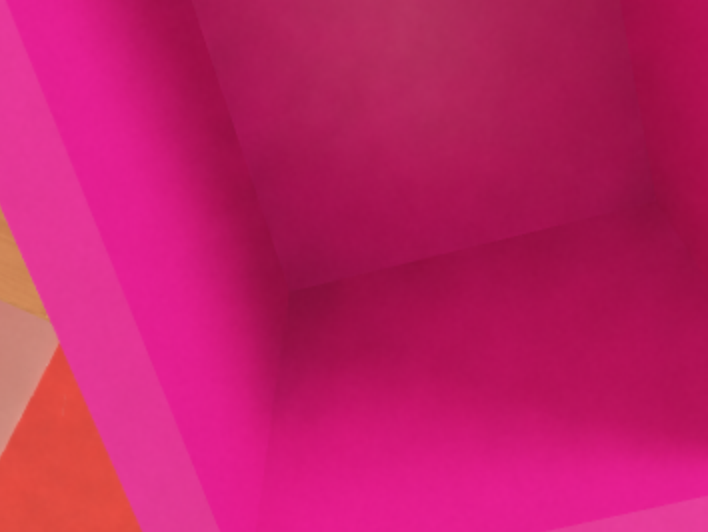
The image puts point (35, 269) at a depth of 103 mm.
The distance between the lens and the bin at (417, 149) is 174 mm.
The straight-line distance between point (481, 275) and the bin at (417, 149) is 22 mm.
In this image, the depth of point (529, 339) is roughly 150 mm.
Measured in 3D, the distance from point (529, 339) to point (105, 513) is 1259 mm.
From point (455, 369) to point (35, 269) it is 64 mm.
